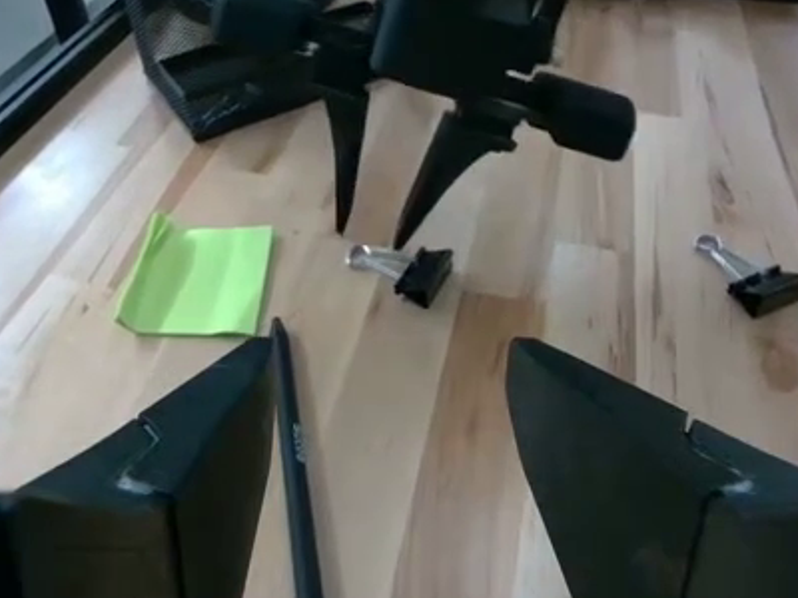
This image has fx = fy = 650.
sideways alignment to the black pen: 0.024 metres left
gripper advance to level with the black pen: 0.090 metres
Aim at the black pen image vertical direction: down
